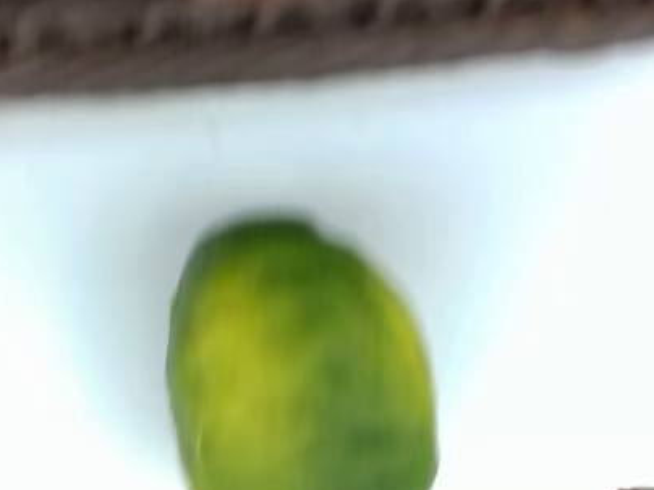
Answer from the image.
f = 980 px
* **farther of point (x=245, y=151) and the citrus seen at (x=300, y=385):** point (x=245, y=151)
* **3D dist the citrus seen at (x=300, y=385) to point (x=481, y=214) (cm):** 8.7
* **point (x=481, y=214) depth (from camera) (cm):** 26.0
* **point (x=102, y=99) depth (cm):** 24.5
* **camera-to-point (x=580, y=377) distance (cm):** 26.0
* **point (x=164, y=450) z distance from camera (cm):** 24.0
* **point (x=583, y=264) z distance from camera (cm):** 26.3
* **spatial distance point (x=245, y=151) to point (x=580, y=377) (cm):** 10.5
